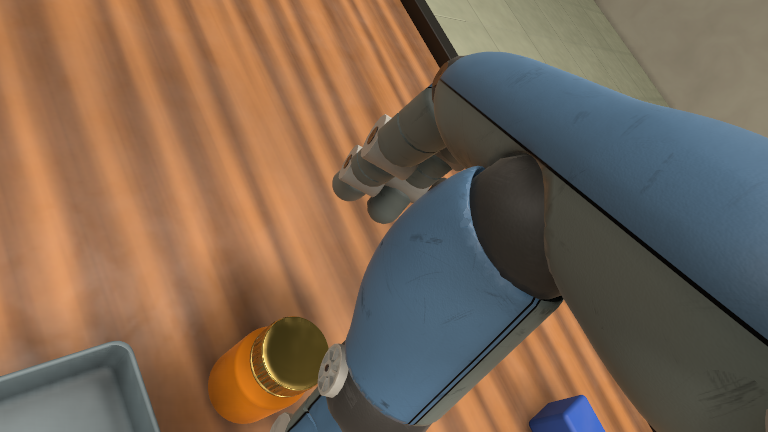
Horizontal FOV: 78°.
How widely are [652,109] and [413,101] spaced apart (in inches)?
4.91

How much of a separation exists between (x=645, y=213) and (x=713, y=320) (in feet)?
0.068

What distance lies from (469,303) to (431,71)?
67.1 centimetres

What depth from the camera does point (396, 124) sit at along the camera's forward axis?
0.230 metres

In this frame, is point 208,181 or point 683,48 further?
point 683,48

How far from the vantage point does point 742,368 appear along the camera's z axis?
0.069 m

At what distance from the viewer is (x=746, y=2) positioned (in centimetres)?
454.1

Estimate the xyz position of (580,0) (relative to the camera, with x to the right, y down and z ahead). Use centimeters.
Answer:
(210.8, -231.2, 511.5)

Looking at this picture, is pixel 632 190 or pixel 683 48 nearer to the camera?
pixel 632 190

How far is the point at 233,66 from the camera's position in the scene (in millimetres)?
501

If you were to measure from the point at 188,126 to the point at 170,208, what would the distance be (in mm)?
89

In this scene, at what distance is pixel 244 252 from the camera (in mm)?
404

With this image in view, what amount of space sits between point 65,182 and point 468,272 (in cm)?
34.5

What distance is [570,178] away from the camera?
102 mm

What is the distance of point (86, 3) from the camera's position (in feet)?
1.421

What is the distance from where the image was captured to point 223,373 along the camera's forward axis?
312mm

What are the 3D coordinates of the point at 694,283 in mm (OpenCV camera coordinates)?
(48, 10, 73)

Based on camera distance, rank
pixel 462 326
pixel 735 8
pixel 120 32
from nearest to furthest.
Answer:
pixel 462 326 < pixel 120 32 < pixel 735 8

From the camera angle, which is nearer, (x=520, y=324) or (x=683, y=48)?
(x=520, y=324)

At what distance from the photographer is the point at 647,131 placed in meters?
0.095

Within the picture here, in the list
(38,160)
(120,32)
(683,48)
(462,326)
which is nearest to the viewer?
(462,326)

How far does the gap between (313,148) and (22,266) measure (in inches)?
10.94

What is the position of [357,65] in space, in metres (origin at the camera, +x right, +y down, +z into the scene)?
(-0.035, -0.200, 0.632)
